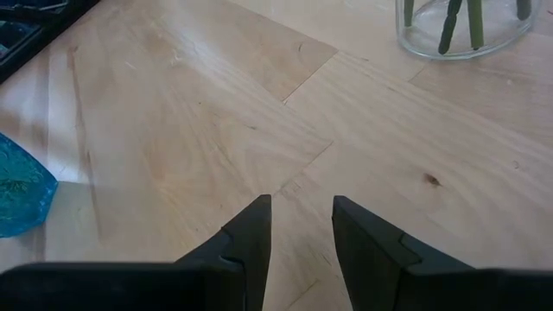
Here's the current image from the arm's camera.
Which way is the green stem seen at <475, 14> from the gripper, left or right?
right

